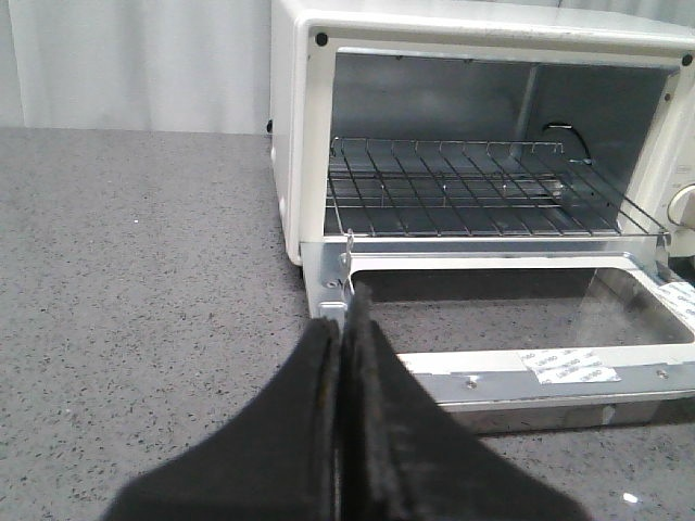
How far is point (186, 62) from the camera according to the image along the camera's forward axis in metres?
0.700

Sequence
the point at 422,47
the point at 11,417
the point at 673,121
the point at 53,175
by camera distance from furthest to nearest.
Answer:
the point at 53,175 → the point at 673,121 → the point at 422,47 → the point at 11,417

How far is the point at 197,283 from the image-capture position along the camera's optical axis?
41.9 cm

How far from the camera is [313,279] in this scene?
364 mm

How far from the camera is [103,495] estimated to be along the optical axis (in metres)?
0.256

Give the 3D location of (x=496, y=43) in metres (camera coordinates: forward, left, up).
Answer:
(0.351, -0.097, 0.126)

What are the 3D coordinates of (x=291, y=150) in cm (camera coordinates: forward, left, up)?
(36.9, 3.9, 6.0)

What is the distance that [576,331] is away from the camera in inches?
15.77

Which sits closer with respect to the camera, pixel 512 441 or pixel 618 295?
pixel 512 441

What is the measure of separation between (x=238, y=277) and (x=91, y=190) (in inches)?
9.04

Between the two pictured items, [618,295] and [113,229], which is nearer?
[618,295]

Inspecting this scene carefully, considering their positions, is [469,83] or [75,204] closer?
[75,204]

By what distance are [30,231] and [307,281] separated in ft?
0.897

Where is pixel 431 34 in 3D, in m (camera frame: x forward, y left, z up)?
(0.335, -0.052, 0.127)

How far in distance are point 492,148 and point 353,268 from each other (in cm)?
31.7

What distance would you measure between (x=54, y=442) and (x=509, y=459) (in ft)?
0.795

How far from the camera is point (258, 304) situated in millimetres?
401

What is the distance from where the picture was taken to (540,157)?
601 millimetres

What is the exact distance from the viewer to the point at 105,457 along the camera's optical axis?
10.82 inches

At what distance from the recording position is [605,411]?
31.0 cm

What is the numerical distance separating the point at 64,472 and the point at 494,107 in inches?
21.16

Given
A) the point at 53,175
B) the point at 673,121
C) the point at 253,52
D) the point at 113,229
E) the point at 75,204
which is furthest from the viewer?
the point at 253,52

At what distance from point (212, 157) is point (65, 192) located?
17.5cm
